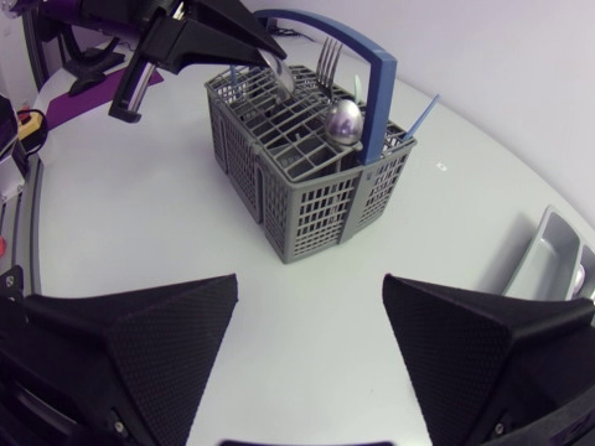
- the silver spoon grip opening: 1 inch
- lens-to-silver spoon distance: 8 inches
- distance the blue handle located at x=371, y=62 to the silver spoon located at x=343, y=120: 2 inches
- distance from camera to the blue handle: 7 inches
